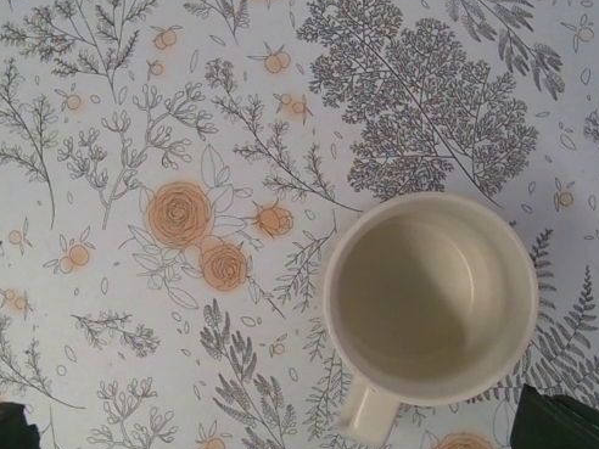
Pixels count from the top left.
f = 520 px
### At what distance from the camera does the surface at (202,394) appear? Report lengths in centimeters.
29.6

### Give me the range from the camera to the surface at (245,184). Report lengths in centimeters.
30.6

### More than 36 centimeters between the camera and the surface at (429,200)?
no

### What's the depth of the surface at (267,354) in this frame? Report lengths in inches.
11.7

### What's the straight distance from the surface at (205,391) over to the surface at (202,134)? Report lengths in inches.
5.9

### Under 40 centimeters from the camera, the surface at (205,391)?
yes

